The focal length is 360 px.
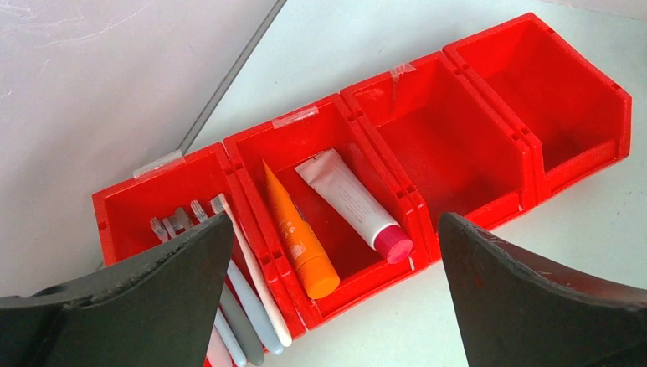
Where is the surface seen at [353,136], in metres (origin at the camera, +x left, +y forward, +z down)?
(-0.028, 0.332, -0.044)

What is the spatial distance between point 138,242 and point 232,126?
0.171 meters

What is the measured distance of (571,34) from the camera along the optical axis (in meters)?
0.474

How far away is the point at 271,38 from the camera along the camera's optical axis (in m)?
0.504

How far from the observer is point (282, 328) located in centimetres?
27.1

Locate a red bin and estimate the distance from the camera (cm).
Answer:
(491, 119), 32.7 cm

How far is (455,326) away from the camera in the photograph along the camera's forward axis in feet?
1.055

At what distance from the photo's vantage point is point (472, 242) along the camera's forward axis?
0.110 metres

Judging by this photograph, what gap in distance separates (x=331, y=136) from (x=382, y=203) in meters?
0.101

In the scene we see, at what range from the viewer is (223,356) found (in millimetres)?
271

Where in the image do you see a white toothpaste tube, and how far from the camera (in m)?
(349, 201), 0.330 m

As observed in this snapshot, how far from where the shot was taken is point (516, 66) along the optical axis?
16.49 inches

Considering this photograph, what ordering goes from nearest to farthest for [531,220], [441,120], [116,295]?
[116,295]
[531,220]
[441,120]

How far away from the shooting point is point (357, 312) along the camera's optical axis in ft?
1.095

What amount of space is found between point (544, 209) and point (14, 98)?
1.600 feet

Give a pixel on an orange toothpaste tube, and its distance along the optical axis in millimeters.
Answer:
[298, 240], 300 millimeters

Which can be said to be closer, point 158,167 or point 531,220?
point 158,167

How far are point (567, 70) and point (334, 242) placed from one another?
303 mm

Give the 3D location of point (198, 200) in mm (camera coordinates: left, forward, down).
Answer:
(127, 374, 18)

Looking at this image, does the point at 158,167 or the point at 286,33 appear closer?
the point at 158,167
